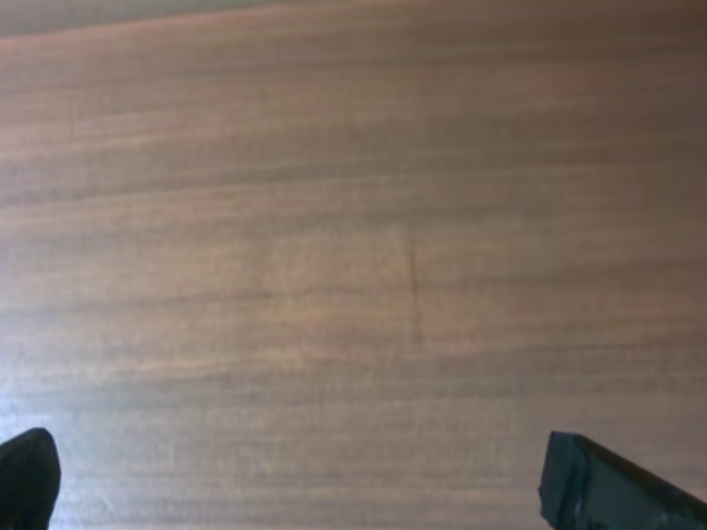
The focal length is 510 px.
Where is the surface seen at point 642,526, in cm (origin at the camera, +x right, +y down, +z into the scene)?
(4.0, 3.6, 7.4)

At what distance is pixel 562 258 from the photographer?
351 mm

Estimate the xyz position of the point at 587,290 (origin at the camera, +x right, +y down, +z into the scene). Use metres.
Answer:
(0.148, 0.016, 0.339)

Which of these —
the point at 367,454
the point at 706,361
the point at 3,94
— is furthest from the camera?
the point at 3,94

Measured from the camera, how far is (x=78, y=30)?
19.78 inches

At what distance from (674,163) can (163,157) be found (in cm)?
38.8

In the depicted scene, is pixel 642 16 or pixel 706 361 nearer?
pixel 706 361

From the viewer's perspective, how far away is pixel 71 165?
40.3 cm

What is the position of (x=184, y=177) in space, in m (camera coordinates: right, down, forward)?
(-0.134, -0.068, 0.394)

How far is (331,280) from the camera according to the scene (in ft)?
1.13

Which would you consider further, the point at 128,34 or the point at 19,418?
the point at 128,34

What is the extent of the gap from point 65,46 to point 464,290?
45.6 cm

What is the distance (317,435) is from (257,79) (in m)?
0.32

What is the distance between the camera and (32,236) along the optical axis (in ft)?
1.20

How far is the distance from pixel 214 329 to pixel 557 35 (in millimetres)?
399

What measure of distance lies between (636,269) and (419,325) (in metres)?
0.15

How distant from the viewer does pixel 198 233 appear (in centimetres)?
36.5

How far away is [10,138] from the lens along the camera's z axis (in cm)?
42.2

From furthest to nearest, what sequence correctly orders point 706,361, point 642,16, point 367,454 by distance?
point 642,16 > point 706,361 > point 367,454

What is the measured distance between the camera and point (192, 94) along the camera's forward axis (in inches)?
17.58

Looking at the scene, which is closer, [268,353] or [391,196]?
[268,353]

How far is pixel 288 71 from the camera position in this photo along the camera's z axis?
45.9 centimetres

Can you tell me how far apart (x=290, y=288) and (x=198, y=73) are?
0.25 m
